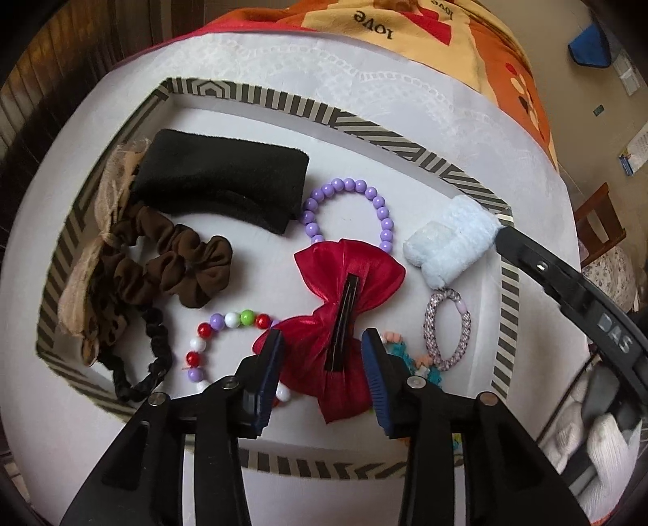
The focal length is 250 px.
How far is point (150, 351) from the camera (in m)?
0.120
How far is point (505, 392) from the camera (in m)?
0.140
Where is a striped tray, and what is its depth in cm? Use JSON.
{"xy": [338, 119], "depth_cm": 16.1}
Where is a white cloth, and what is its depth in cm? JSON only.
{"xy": [403, 95], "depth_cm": 19.1}
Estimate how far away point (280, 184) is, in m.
0.141
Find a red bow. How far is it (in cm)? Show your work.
Position in the image: (325, 264)
Edge pixels: (315, 396), (355, 240)
Size in pixels = √((355 - 315)² + (396 - 240)²) = 161 px
Actual size ≈ 9.4 cm
Depth = focal length · actual size / size in pixels = 250 · 9.4 / 161 = 14.6 cm
